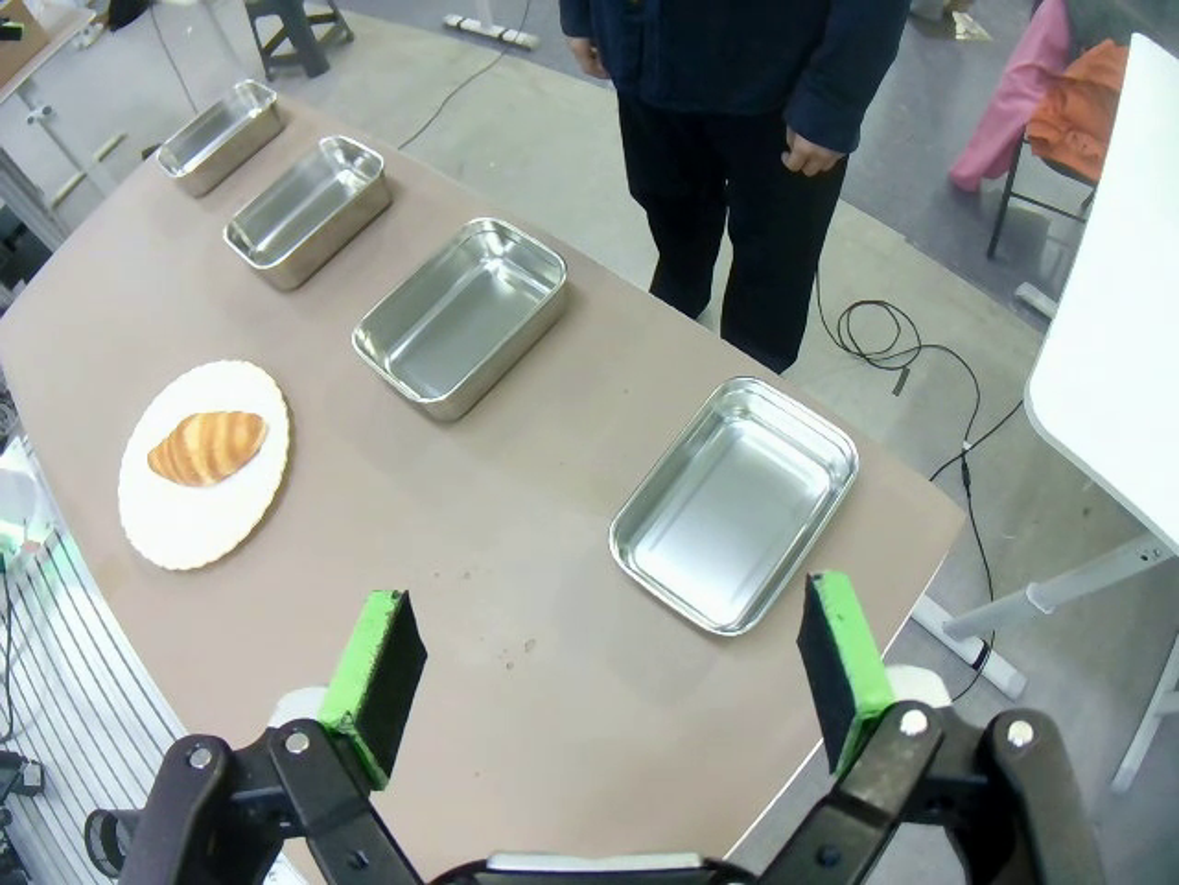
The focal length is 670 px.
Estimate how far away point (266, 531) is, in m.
0.560
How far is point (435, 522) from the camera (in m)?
0.548
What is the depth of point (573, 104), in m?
2.072
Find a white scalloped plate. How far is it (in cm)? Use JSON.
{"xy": [181, 526], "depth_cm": 56.1}
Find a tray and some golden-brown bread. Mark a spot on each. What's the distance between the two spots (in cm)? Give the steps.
Tray: at (719, 526), depth ≈ 52.4 cm
Golden-brown bread: at (210, 447), depth ≈ 56.3 cm
Gap across the image ≈ 46.8 cm
Depth gap = 56.3 − 52.4 = 3.9 cm
Straight-line distance = √(gap across the image² + depth gap²) = √(46.8² + 3.9²) = 47.0 cm
